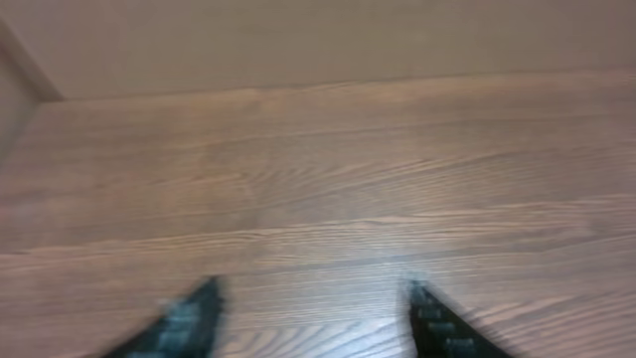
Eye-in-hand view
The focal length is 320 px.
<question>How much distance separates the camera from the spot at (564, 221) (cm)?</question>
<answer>55.6 centimeters</answer>
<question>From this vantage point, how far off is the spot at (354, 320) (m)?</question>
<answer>0.460 meters</answer>
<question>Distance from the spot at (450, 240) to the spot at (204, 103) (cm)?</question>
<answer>58.5 centimeters</answer>
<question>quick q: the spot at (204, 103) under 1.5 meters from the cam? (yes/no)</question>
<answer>yes</answer>
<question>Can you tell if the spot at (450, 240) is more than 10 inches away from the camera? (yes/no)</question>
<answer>yes</answer>
